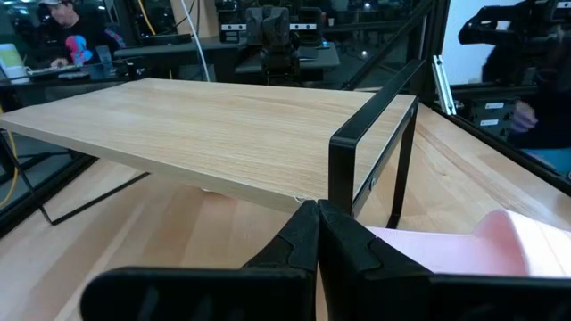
In the wrist camera image, what side-to-side and up-down translation aligns the tool tip with the pink slide @ <514, 246>?
Shift it 6.4 inches to the right and 3.1 inches down.
find the forward offset of the pink slide @ <514, 246> from the fingertips along the gripper's pointing direction
The pink slide @ <514, 246>: 3.4 inches.
